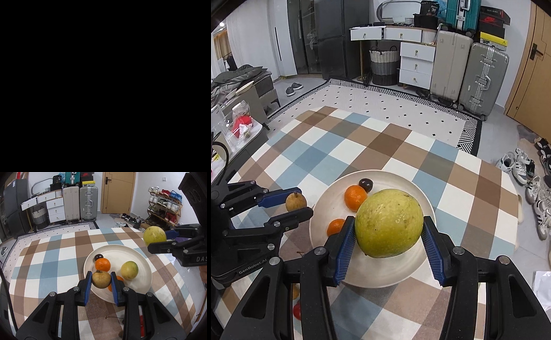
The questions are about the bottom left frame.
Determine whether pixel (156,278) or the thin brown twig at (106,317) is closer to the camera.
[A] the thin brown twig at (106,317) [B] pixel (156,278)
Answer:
A
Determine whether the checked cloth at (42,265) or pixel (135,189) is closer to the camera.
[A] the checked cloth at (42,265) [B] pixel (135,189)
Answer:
A
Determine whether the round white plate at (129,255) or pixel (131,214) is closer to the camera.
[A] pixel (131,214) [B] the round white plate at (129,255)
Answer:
B
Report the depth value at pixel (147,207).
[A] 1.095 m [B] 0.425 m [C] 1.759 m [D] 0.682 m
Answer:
C
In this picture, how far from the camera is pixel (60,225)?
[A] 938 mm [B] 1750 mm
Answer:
B
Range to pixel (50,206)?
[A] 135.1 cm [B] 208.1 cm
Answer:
A
